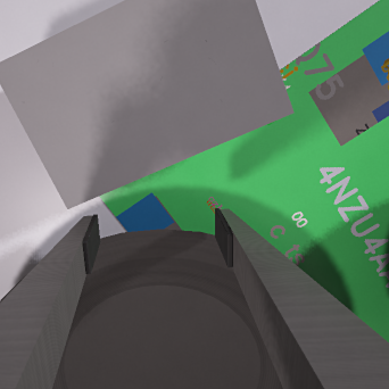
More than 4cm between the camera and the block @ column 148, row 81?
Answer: Yes.
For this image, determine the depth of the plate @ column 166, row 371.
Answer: The plate @ column 166, row 371 is at a depth of 18.2cm.
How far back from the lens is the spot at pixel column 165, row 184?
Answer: Measured from the camera, the spot at pixel column 165, row 184 is 15.0cm away.
